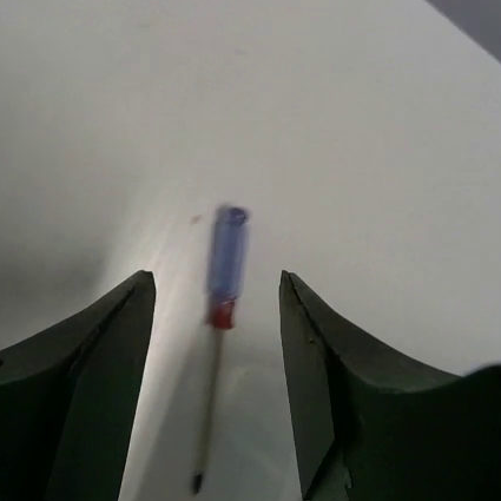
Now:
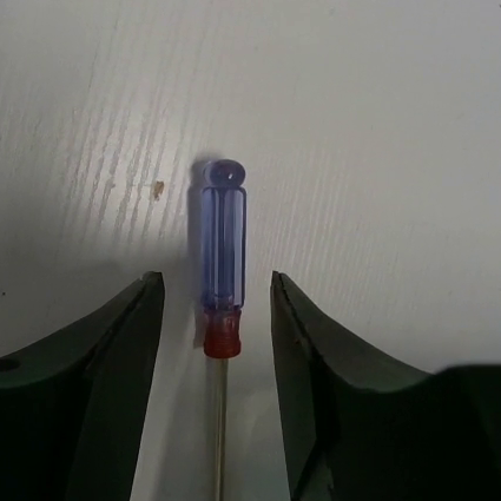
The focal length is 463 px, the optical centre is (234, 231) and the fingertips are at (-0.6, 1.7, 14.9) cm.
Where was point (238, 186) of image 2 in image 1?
[245, 222]
